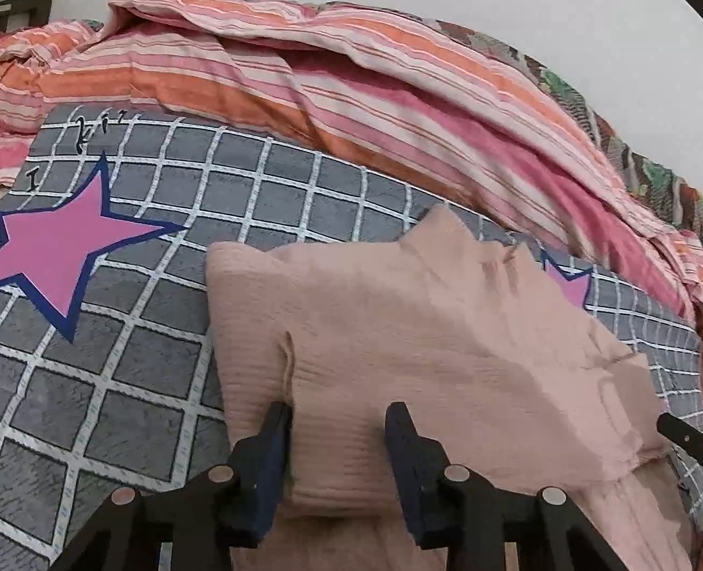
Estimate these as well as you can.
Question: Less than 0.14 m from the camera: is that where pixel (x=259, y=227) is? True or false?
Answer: False.

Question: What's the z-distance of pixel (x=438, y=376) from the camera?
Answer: Its depth is about 15.9 cm.

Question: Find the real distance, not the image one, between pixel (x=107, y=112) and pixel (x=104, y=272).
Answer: Around 18.6 cm, point to point.

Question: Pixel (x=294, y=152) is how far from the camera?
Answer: Maybe 25.3 cm.

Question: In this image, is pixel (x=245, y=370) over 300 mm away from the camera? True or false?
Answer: False.

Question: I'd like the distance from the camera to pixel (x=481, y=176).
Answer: Depth: 30.0 cm.

